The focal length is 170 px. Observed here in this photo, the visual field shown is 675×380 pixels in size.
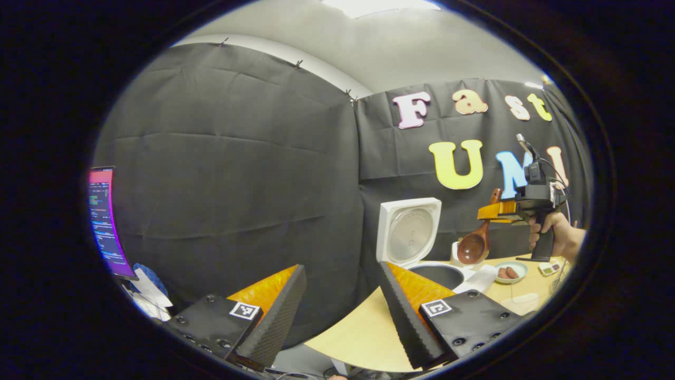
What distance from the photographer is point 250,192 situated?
2.091 feet

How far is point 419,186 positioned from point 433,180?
10.5 cm

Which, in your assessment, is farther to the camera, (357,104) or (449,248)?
(357,104)

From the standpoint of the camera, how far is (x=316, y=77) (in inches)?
40.84

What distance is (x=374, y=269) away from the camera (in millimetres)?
1132

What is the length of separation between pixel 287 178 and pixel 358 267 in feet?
3.10

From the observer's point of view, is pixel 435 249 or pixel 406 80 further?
pixel 406 80

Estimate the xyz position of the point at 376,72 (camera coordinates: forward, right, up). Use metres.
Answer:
(2.250, 0.705, 2.459)

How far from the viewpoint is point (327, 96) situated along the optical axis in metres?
1.12

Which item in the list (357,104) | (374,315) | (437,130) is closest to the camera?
(374,315)

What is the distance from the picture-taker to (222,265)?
1.619ft

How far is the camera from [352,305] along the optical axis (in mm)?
1115

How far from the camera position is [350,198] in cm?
118.8

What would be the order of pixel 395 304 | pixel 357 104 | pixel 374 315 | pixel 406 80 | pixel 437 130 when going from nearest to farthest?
pixel 395 304 → pixel 374 315 → pixel 437 130 → pixel 357 104 → pixel 406 80

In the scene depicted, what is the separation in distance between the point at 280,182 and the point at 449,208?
0.97 m

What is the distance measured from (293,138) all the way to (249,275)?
2.657ft

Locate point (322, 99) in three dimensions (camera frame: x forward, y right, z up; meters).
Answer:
(1.072, -0.113, 0.777)

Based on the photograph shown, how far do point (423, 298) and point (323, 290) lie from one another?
1071mm

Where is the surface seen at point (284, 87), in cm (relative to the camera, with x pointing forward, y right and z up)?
(78.3, -31.5, 69.9)

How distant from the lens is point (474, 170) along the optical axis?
754mm

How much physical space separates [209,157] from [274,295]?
0.63 m

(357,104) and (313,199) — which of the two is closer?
(313,199)

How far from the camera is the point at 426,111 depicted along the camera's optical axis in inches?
38.42
